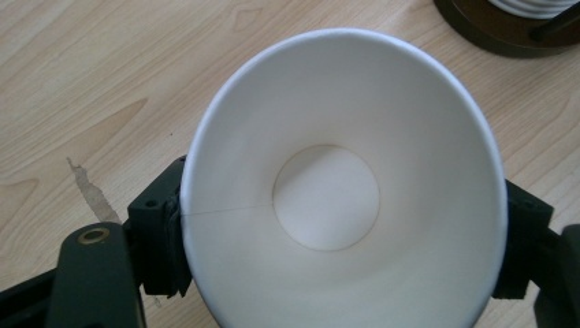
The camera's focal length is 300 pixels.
The estimated depth of point (101,23) from the camera is 171mm.
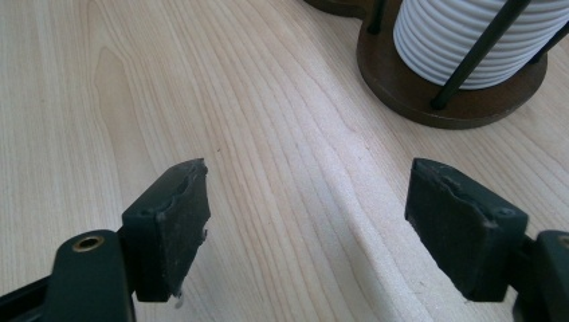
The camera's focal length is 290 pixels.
The estimated depth of point (379,164) from the camera is 164mm.
